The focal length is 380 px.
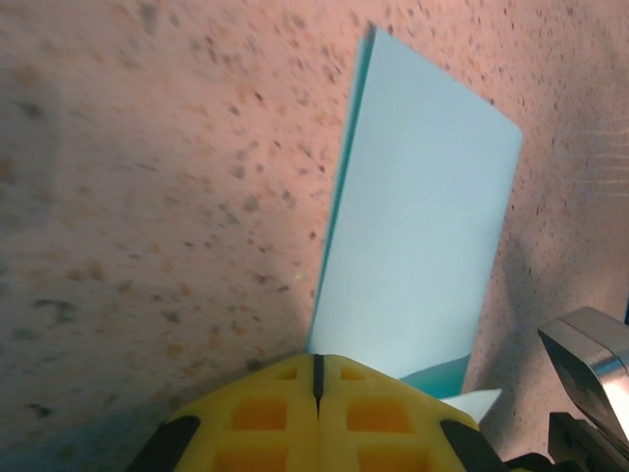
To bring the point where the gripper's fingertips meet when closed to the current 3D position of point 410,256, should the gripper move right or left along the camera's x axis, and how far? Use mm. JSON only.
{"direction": "right", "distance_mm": 29}

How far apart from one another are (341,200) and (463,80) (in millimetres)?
68

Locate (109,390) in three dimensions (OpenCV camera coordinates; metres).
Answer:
(-0.034, 0.026, 0.064)

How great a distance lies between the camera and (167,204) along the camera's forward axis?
66 mm

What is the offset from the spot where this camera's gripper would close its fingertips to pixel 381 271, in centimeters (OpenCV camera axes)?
(1.8, -2.4, 1.8)

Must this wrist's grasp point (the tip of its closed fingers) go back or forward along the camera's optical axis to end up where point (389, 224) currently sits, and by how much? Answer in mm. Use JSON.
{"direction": "forward", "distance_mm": 17}

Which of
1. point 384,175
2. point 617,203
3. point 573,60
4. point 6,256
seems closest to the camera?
point 6,256

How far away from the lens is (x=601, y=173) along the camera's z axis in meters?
0.281

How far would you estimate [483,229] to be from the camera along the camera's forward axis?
0.505ft

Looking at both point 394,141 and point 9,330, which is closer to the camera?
point 9,330

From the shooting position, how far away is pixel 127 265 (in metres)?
0.063

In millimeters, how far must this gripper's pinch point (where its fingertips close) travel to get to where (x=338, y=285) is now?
23

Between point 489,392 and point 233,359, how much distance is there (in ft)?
0.519

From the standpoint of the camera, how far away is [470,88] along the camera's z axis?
130 mm

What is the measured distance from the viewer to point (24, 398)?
2.19 inches

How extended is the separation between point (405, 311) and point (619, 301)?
44.7cm

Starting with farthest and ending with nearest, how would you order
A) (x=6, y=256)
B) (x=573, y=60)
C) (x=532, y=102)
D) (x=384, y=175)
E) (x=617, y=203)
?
1. (x=617, y=203)
2. (x=573, y=60)
3. (x=532, y=102)
4. (x=384, y=175)
5. (x=6, y=256)

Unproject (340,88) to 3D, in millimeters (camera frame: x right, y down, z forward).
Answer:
(6, -34, 89)

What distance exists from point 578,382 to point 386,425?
0.120m

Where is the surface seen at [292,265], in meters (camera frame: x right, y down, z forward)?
(-0.005, 0.007, 0.087)

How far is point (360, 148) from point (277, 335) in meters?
0.050

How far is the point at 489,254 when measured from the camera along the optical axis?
0.162 metres

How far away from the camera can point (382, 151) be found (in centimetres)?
10.3

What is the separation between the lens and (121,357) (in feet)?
0.211

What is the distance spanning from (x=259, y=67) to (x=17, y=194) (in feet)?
0.151

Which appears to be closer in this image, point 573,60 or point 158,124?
point 158,124
